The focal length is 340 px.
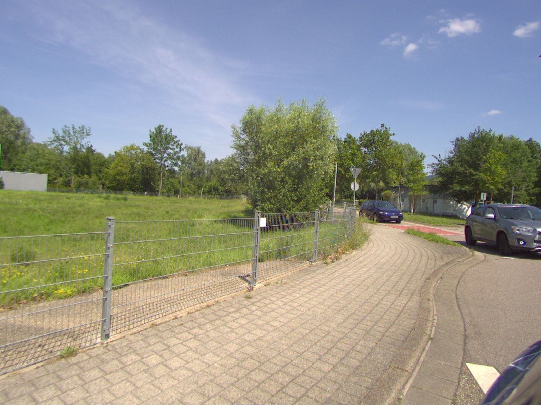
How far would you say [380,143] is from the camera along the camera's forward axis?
48.4m

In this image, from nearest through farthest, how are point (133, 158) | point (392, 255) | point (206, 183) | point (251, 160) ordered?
point (392, 255) → point (251, 160) → point (133, 158) → point (206, 183)

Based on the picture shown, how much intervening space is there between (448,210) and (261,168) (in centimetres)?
3969

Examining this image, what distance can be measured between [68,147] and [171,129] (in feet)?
70.5

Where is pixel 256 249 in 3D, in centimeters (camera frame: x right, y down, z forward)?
(-34, 102, 765)

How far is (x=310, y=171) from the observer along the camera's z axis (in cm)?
1753

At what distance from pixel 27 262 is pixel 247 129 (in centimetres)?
1325

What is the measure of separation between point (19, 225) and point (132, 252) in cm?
1051

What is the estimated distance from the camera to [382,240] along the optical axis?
11525 millimetres

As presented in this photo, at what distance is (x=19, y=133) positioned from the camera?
66293 millimetres

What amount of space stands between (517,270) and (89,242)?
39.2 feet

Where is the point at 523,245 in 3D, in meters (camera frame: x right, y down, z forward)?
(7.40, 1.22, 10.32)

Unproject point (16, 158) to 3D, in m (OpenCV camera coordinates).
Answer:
(-50.32, -8.37, 63.48)

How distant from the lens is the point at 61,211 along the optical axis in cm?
2297

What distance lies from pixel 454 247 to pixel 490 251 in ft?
3.60

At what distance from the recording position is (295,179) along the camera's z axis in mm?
18056

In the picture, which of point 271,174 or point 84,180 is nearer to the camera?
point 271,174

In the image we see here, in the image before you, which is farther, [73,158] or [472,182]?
[73,158]

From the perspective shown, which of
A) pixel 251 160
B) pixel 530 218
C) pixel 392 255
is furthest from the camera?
pixel 251 160

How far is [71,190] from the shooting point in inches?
2128

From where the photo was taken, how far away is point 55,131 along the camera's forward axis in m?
61.9

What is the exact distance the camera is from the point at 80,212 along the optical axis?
23.2 m

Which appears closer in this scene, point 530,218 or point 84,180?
point 530,218
